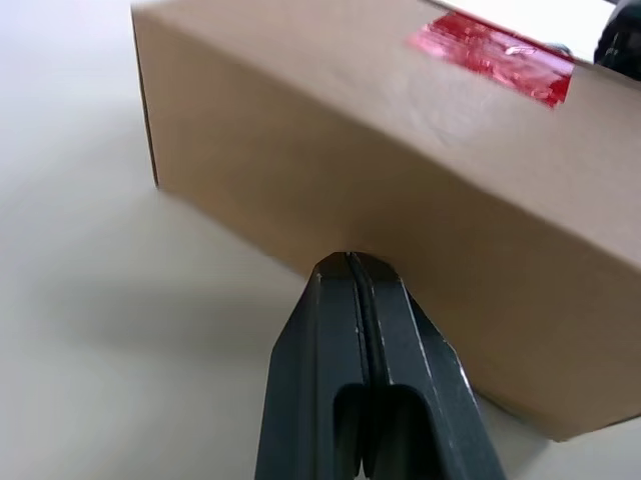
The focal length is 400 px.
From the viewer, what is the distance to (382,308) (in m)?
0.065

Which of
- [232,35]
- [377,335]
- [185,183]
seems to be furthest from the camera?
[185,183]

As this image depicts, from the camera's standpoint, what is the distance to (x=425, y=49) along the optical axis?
0.353ft

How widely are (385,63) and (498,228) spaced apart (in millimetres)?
49

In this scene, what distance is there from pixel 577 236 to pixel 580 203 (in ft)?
0.033

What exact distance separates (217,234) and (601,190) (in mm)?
95

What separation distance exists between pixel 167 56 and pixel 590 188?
0.093 metres

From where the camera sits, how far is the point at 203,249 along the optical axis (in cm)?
11.2

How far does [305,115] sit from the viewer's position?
0.257 ft

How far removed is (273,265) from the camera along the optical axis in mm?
113

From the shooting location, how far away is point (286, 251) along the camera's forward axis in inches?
4.31

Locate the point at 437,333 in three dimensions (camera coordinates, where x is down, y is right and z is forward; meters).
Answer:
(0.015, 0.019, 0.064)

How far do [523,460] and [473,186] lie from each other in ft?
0.237

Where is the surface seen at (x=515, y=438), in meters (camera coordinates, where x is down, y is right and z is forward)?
(0.050, 0.049, 0.098)

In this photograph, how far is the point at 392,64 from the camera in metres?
0.094

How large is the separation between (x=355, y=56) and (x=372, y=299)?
0.192 feet

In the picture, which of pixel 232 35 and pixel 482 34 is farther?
pixel 482 34

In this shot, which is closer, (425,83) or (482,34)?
(425,83)

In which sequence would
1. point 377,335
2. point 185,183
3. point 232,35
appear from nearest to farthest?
point 377,335
point 232,35
point 185,183

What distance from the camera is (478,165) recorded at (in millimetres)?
72

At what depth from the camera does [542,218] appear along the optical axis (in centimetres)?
6.7

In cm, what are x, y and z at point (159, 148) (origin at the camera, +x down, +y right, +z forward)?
(-2.7, -4.6, 11.4)
